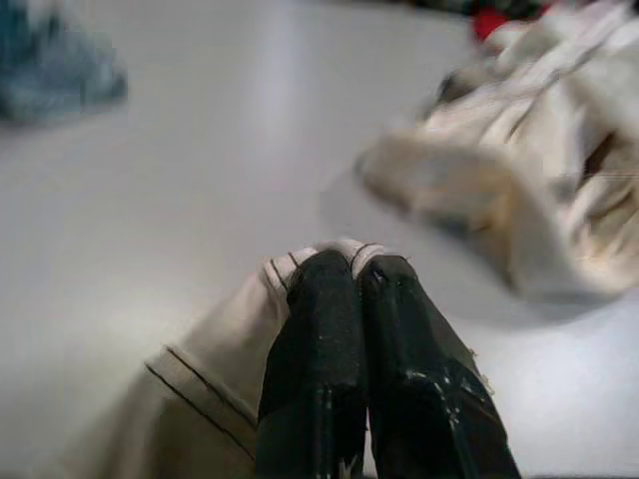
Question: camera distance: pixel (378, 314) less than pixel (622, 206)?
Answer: yes

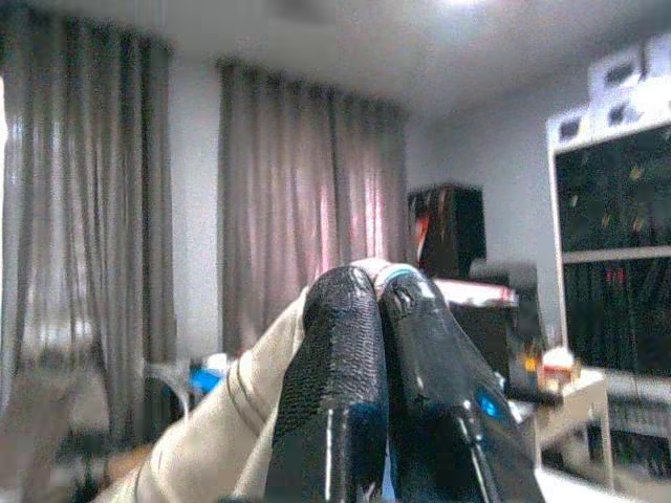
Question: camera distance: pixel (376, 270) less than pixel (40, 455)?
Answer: yes

